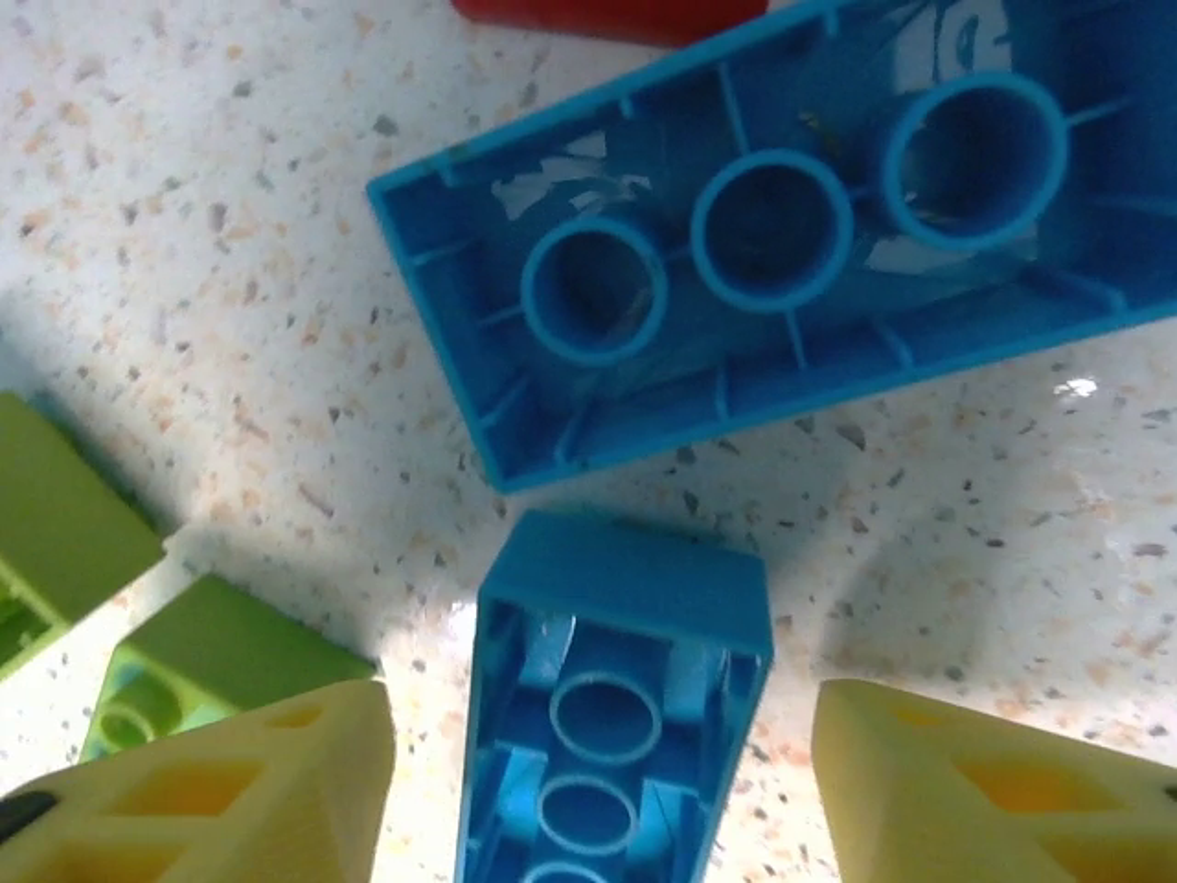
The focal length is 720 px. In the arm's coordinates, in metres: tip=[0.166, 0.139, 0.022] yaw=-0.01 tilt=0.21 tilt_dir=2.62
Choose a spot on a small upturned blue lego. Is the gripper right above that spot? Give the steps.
Small upturned blue lego: pixel (617, 718)
Going straight down, the gripper lands at: (601, 716)
Error right in the picture ≈ 0.002 m
Error up in the picture ≈ 0.003 m
Picture right, in the arm's axes = (cos(yaw), sin(yaw)) = (cos(-0.01), sin(-0.01)) = (1.000, -0.010)
Picture up, in the arm's axes = (-sin(yaw), cos(yaw)) = (0.010, 1.000)
Move = error right * picture right + error up * picture up = 0.002 * (1.000, -0.010) + 0.003 * (0.010, 1.000) = (0.002, 0.003) m
Goal = tip + move = (0.166, 0.139) + (0.002, 0.003) = (0.168, 0.142) m
Distance to move = sqrt(0.002^2 + 0.003^2) = 0.004 m
Lined up (within 0.02 m)? 0.004 < 0.02, so yes
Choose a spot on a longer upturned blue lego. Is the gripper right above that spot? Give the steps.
Longer upturned blue lego: pixel (773, 221)
Going straight down, the gripper lands at: (601, 716)
Error right in the picture ≈ 0.017 m
Error up in the picture ≈ 0.061 m
Picture right, in the arm's axes = (cos(yaw), sin(yaw)) = (cos(-0.01), sin(-0.01)) = (1.000, -0.010)
Picture up, in the arm's axes = (-sin(yaw), cos(yaw)) = (0.010, 1.000)
Move = error right * picture right + error up * picture up = 0.017 * (1.000, -0.010) + 0.061 * (0.010, 1.000) = (0.018, 0.061) m
Goal = tip + move = (0.166, 0.139) + (0.018, 0.061) = (0.184, 0.200) m
Distance to move = sqrt(0.018^2 + 0.061^2) = 0.064 m
Lined up (within 0.02 m)? 0.064 >= 0.02, so no
